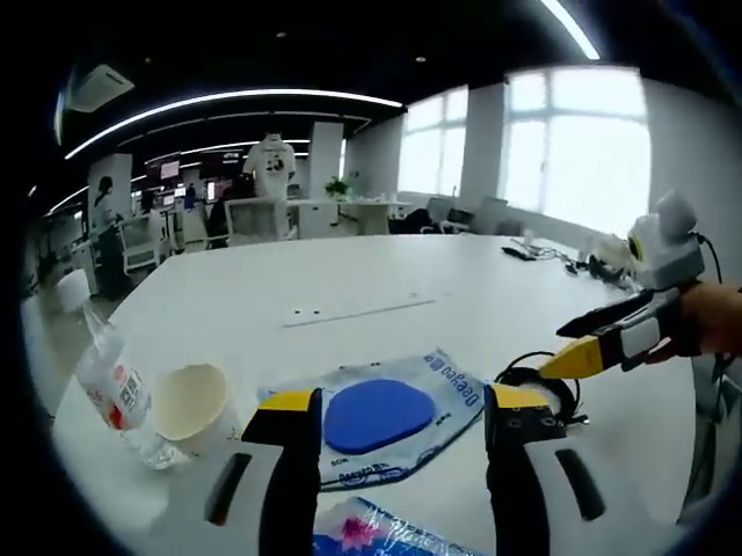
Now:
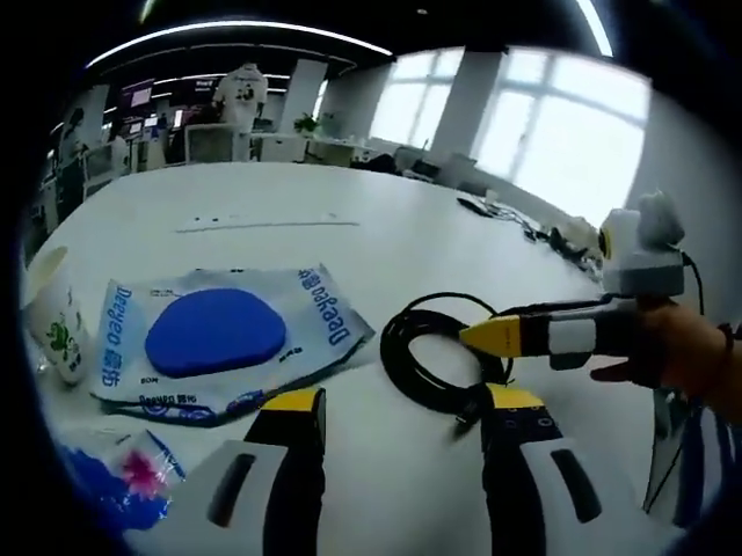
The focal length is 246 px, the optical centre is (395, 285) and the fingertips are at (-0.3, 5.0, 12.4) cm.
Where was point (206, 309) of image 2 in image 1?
[365, 399]
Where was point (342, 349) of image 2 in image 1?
[477, 408]
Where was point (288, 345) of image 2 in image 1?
[438, 413]
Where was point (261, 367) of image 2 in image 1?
[425, 432]
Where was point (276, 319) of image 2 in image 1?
[423, 396]
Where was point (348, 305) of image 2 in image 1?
[473, 377]
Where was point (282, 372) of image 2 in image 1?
[444, 430]
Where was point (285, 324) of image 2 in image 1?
[431, 398]
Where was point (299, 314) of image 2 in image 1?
[438, 389]
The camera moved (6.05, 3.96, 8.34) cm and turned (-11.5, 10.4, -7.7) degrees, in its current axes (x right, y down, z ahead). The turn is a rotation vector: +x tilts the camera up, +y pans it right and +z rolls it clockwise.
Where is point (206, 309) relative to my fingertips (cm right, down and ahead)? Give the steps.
Same point in image 1: (365, 399)
Lens distortion: too large to triangulate
Estimated depth ≈ 14.2 cm
Right of the camera ≈ -14.1 cm
Down from the camera ≈ 1.8 cm
Offset = (right, down, depth) - fingertips = (-14.1, 1.8, 14.2) - (-0.3, 5.0, 12.4) = (-13.8, -3.2, 1.8) cm
If I closed now, would that point be between the fingertips? no
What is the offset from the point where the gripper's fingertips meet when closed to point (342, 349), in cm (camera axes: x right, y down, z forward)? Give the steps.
Same point in image 1: (477, 408)
Lens distortion: too large to triangulate
Estimated depth ≈ 15.9 cm
Right of the camera ≈ -3.6 cm
Down from the camera ≈ 4.3 cm
Offset = (right, down, depth) - fingertips = (-3.6, 4.3, 15.9) - (-0.3, 5.0, 12.4) = (-3.3, -0.7, 3.5) cm
If I closed now, would that point be between the fingertips? no
